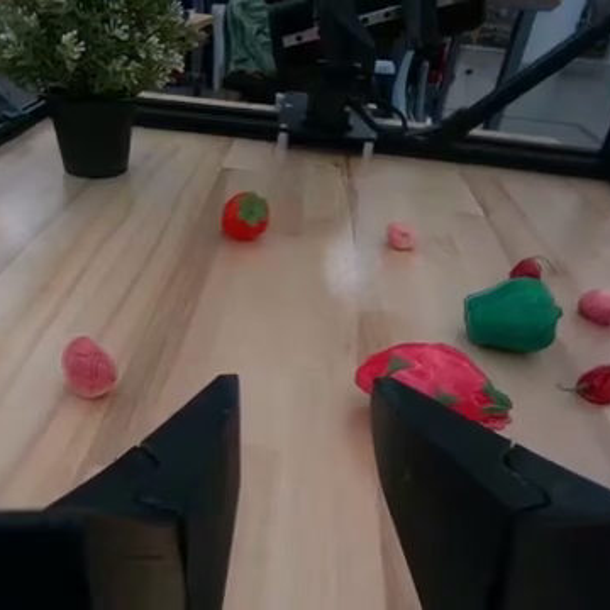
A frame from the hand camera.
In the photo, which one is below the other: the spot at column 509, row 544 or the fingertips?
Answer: The spot at column 509, row 544.
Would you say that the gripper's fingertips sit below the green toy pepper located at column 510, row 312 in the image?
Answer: Yes.
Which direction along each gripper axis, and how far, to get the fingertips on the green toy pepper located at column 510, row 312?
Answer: Right: 0.149 m, down: 0.063 m, forward: 0.227 m.
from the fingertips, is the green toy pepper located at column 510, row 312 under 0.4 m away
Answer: Yes.
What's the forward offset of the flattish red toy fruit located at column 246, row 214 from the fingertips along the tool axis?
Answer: Approximately 0.351 m.
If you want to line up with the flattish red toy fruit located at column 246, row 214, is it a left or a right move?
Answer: Left.
